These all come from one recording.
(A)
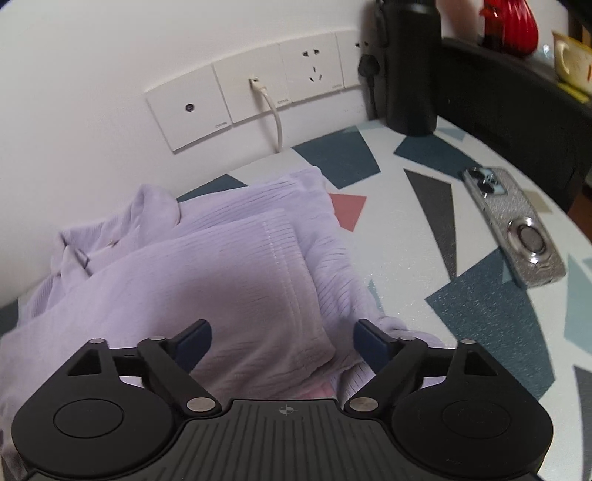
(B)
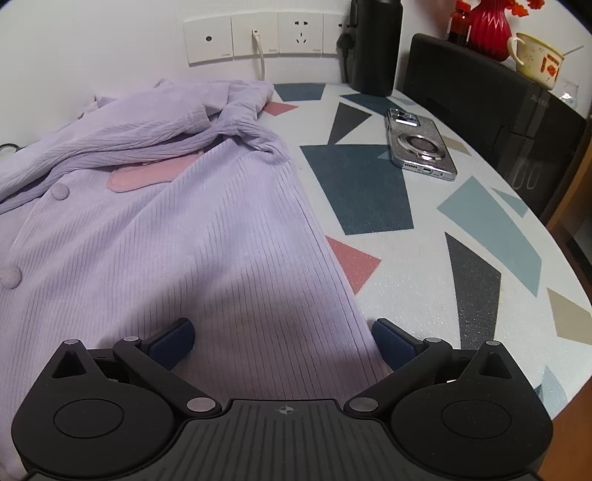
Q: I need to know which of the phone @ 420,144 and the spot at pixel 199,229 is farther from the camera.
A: the phone @ 420,144
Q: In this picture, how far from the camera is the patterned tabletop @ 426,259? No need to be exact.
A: ~19 centimeters
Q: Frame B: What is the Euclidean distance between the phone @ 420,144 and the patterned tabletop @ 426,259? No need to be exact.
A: ~17 centimeters
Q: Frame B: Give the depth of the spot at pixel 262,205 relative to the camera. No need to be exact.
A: ~20 centimeters
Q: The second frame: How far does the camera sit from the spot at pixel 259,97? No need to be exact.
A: ~32 centimeters
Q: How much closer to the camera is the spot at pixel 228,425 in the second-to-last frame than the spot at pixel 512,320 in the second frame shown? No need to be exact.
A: 10 centimeters
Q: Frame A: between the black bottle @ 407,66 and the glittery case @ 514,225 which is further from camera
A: the black bottle
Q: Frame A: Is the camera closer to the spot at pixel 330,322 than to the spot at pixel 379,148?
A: yep
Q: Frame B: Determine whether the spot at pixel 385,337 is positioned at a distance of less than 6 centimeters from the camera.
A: nope
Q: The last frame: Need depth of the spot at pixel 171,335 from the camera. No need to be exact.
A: ~11 centimeters
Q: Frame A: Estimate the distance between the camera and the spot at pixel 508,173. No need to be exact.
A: ~26 centimeters
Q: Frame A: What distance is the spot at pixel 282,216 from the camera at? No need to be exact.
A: ~22 centimeters
